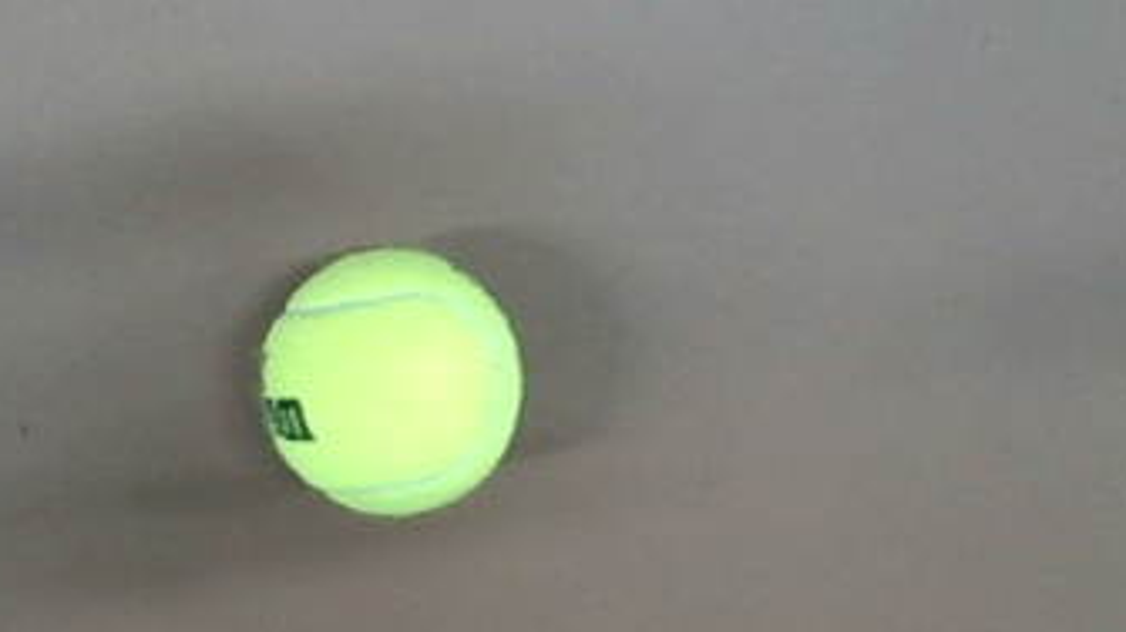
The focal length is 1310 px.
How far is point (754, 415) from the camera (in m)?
0.37
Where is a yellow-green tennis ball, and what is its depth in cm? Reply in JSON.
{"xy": [391, 361], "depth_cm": 30.7}
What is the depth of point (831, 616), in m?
0.39
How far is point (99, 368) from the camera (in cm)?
37.3
